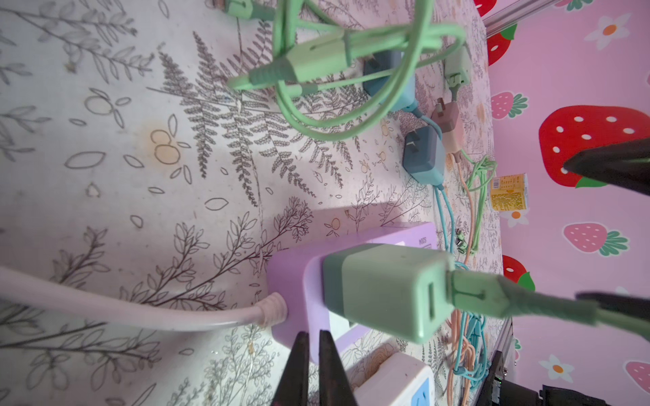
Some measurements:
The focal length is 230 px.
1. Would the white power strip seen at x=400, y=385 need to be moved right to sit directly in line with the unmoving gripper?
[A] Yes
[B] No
[B]
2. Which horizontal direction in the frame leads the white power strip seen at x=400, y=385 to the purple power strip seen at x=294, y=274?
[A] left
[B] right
[A]
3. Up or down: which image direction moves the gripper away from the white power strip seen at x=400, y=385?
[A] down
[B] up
[B]
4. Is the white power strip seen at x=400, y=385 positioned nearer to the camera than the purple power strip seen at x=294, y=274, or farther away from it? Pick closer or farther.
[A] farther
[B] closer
[A]
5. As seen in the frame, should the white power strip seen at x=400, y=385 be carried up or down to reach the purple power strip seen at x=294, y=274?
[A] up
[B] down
[A]
